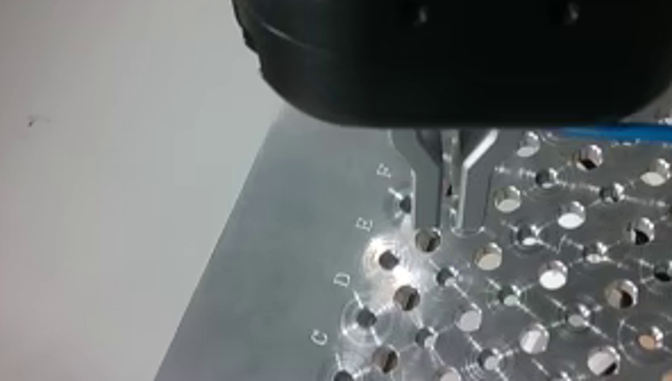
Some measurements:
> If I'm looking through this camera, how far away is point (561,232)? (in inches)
About 8.2 in.
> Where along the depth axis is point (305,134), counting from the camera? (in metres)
About 0.251 m.
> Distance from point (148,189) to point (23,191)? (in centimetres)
About 24.0 cm.
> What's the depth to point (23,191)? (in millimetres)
About 1225 mm.
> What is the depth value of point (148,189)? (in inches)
About 45.1 in.
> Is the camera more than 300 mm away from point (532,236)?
No.
